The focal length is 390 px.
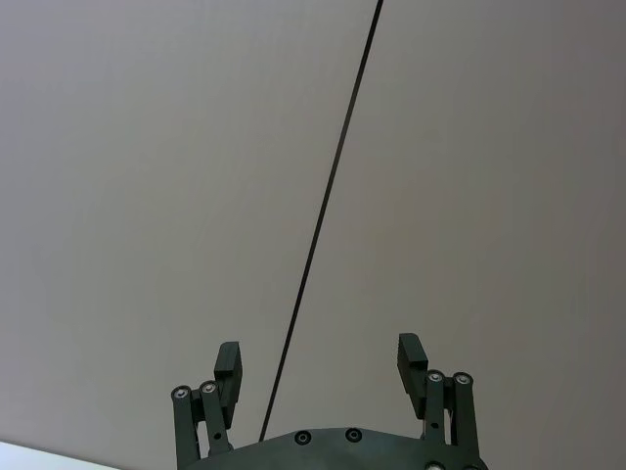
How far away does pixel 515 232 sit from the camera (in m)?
0.307

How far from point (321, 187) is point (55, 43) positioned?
23.8 cm

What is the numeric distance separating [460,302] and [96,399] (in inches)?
13.70

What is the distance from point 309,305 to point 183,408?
0.208 meters

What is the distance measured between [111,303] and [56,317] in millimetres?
57

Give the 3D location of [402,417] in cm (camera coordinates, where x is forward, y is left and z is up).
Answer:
(34.9, -8.4, -16.6)

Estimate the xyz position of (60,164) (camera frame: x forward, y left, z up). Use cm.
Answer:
(31.9, 20.9, 6.0)

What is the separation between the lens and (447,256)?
0.314 m

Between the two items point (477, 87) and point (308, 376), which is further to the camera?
point (308, 376)

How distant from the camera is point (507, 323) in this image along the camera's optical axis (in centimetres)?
32.3

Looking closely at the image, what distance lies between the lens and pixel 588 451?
0.346m

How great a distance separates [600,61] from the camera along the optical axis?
0.277 m

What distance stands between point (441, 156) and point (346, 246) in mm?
103

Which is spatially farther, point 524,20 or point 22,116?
point 22,116

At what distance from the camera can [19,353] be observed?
360mm

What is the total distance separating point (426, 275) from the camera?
1.046 ft

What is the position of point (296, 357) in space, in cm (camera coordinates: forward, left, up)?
(34.3, 1.2, -10.9)

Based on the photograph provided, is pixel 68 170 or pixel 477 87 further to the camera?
pixel 68 170

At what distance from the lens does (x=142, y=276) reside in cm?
33.5

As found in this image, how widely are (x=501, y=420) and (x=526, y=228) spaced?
0.176m

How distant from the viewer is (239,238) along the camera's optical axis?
0.323 m
